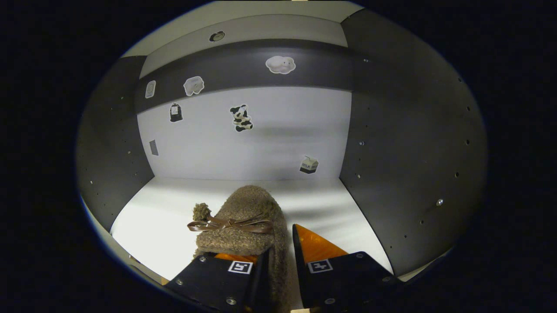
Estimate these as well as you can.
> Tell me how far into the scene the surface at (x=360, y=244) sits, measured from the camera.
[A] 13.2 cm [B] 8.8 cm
A
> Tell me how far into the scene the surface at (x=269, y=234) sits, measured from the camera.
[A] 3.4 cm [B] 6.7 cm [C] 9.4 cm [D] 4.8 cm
C
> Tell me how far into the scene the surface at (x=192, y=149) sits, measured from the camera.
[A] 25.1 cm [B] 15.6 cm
A
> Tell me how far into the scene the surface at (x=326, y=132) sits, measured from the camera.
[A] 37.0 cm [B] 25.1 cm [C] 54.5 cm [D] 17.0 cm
B
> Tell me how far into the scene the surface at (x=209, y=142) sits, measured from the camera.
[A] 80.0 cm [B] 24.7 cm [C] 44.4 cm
B
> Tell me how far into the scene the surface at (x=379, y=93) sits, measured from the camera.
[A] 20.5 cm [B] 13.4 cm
B
